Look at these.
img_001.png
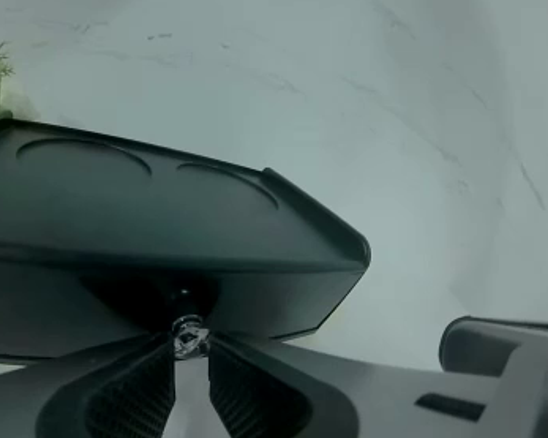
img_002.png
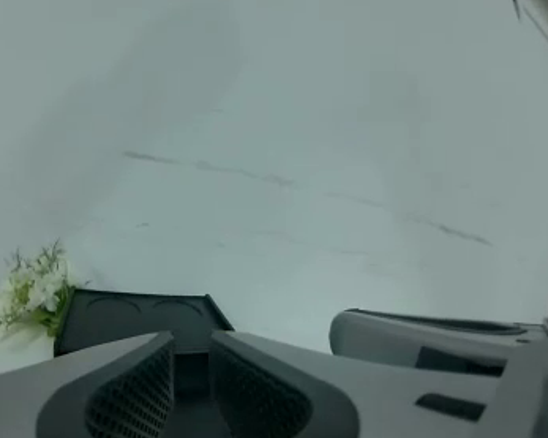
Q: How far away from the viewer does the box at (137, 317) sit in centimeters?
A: 27.4 cm
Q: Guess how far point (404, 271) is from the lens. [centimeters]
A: 54.0 cm
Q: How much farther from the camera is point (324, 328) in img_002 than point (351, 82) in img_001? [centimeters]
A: 25.1 cm
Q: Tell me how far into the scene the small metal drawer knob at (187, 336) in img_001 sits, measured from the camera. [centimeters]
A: 9.3 cm
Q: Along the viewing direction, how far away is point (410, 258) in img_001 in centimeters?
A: 39.5 cm
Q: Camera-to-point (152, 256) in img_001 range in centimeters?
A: 8.3 cm
